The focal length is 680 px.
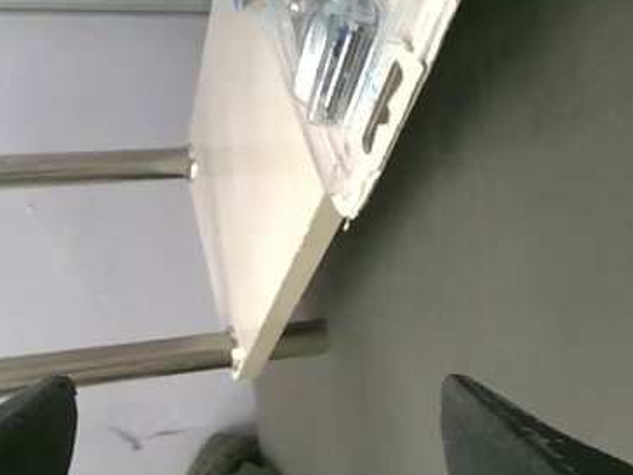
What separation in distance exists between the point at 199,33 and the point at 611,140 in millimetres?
607

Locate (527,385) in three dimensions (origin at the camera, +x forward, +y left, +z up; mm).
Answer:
(276, -85, -60)

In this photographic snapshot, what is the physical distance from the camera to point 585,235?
0.800ft

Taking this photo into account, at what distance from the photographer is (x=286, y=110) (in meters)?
0.328

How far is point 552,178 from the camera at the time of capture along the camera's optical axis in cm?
25.9

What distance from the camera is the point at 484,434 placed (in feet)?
0.394

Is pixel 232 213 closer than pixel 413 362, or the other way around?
pixel 413 362

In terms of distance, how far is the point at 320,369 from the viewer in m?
0.489

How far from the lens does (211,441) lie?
0.706m

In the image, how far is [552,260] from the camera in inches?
10.24

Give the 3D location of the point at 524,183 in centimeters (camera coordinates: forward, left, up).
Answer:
(27.3, -8.1, 2.0)

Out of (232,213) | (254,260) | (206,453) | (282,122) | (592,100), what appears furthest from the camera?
(206,453)

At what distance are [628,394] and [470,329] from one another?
0.091 meters

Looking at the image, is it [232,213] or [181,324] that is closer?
[232,213]

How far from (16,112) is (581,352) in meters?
0.611

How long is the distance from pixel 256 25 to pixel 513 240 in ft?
0.574

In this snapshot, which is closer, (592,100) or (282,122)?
(592,100)

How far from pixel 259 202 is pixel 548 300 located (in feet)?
0.563

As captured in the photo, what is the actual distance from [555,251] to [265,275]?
6.66 inches

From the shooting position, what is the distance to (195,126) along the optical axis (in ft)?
1.679

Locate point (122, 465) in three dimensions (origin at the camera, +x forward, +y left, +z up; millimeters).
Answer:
(684, 203, -238)

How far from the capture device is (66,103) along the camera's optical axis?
2.297ft

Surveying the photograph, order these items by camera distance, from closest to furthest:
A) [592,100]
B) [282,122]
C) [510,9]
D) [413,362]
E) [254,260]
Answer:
[592,100], [510,9], [282,122], [413,362], [254,260]
